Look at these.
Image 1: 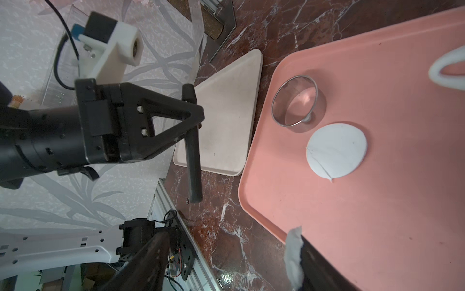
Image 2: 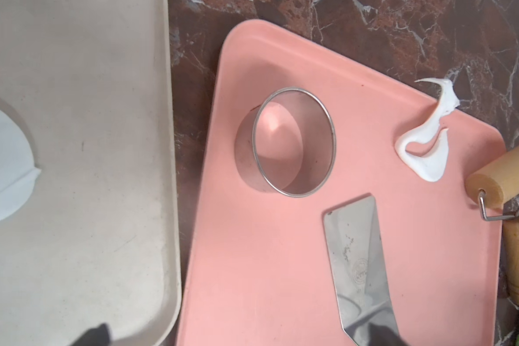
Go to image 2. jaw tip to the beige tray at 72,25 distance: 187 mm
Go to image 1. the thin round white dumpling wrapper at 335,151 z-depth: 202 mm
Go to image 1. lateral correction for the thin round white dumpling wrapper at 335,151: right
